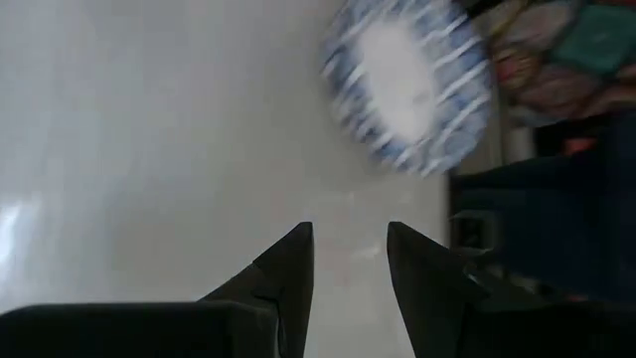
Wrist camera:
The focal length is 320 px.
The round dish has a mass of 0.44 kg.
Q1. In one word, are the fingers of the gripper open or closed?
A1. Open

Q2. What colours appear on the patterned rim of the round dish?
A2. The rim of the round dish is blue and white.

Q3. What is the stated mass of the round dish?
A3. The stated mass of the round dish is 0.44 kg.

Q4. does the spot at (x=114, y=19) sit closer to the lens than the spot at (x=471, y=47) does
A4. yes

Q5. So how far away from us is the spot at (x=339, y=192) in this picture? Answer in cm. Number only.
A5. 30.9

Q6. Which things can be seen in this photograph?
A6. The photograph shows a round dish with a patterned rim, a pale flat surface, the dark fingers of a gripper, and dark and patchwork-like items at the right.

